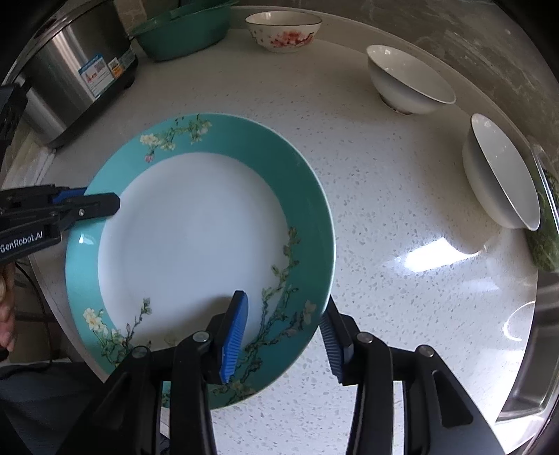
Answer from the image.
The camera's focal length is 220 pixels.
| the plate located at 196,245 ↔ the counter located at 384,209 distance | 148 millimeters |
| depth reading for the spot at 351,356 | 70 millimeters |
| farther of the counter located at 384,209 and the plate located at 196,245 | the counter |
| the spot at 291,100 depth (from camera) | 195 millimeters |
